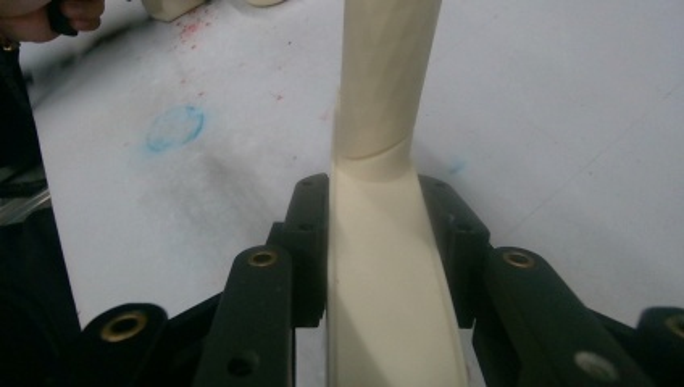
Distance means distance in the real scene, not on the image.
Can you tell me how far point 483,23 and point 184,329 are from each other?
280 mm

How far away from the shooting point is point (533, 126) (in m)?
0.206

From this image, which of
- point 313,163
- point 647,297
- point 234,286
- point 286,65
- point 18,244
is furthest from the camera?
point 18,244

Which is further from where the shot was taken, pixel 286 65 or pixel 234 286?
pixel 286 65

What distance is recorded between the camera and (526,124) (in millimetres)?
208

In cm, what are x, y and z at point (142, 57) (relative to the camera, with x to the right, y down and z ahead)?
(-18.9, -13.0, 33.2)

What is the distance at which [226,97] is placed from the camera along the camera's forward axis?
27.6cm

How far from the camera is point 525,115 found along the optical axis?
0.211m

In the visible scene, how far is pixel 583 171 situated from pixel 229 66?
0.872 ft

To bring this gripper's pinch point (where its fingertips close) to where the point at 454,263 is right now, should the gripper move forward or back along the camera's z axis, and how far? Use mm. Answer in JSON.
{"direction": "back", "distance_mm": 34}

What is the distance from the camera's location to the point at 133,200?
0.243 meters

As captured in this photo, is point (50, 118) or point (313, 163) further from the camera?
point (50, 118)

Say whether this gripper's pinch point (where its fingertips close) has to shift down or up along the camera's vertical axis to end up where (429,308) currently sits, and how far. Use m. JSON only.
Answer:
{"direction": "down", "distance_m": 0.018}

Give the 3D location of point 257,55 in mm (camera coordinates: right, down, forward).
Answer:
(-71, -116, 294)

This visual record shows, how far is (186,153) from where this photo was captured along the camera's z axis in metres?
0.255

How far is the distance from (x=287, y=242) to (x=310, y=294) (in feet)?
0.042

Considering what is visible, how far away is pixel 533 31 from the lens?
244 mm

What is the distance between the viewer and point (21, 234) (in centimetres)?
32.1

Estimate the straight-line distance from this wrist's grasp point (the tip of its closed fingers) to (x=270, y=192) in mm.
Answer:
121

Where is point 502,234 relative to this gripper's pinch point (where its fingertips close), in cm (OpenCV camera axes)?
(7.3, 1.4, 6.6)

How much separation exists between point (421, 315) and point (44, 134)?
1.216 feet

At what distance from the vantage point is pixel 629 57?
21.7 centimetres

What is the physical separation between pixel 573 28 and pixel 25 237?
1.573 feet

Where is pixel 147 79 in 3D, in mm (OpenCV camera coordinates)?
(-173, -102, 312)

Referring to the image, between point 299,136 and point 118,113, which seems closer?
point 299,136

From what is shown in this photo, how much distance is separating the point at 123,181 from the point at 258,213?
118 millimetres

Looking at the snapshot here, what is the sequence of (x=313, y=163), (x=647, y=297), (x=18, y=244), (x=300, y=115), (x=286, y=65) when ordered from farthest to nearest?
(x=18, y=244)
(x=286, y=65)
(x=300, y=115)
(x=313, y=163)
(x=647, y=297)
